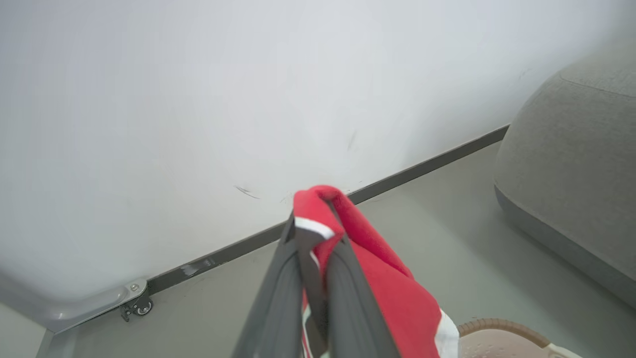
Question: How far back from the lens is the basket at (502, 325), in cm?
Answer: About 27.7 cm

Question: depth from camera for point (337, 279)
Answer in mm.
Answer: About 67 mm

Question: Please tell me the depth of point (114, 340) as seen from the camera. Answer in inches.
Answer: About 20.5 in

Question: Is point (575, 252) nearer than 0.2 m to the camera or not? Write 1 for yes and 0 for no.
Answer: 0

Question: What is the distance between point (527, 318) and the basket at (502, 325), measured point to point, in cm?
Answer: About 22.6 cm

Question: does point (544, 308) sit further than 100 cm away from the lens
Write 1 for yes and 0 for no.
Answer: 0

